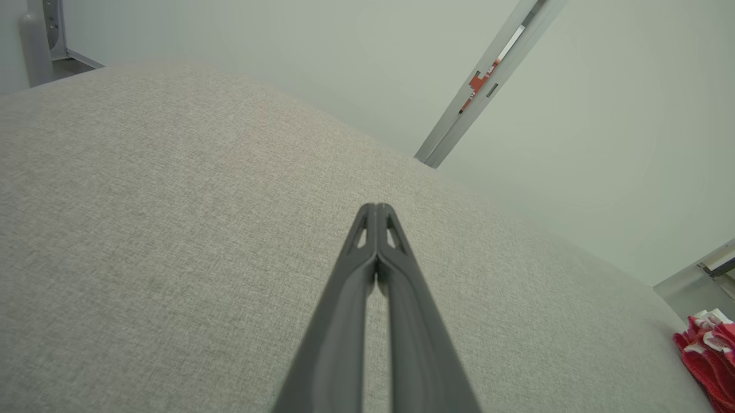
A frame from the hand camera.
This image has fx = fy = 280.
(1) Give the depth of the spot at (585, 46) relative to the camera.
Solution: It's about 23.0 inches away.
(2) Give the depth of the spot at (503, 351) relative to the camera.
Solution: It's about 9.2 inches away.
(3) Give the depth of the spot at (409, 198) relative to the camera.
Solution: It's about 13.3 inches away.
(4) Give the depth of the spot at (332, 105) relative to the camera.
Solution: It's about 28.4 inches away.
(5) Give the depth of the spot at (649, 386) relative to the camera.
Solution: It's about 11.5 inches away.
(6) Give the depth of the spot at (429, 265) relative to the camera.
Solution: It's about 10.5 inches away.
